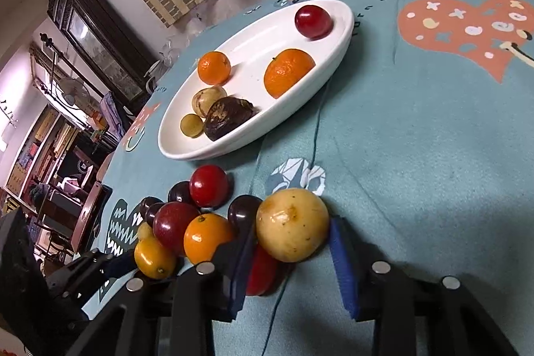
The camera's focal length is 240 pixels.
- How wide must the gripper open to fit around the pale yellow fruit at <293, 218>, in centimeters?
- Around 3.4 cm across.
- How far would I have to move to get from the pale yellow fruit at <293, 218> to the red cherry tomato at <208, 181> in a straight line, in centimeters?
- 9.1 cm
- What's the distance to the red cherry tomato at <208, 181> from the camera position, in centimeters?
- Depth: 16.9 cm.
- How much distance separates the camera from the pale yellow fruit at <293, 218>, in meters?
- Its depth is about 0.103 m.
